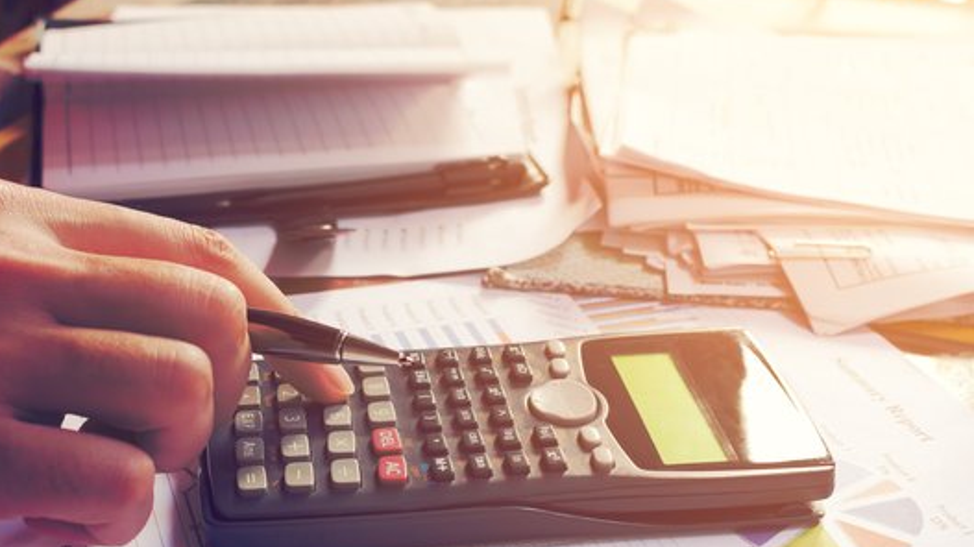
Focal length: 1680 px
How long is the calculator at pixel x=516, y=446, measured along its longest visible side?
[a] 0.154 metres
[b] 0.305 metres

a

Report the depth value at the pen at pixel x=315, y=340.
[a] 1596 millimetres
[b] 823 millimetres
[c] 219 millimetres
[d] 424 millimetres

d

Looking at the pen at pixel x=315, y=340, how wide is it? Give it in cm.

1.0 centimetres

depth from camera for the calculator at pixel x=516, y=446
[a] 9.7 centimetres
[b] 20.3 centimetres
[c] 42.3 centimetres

c

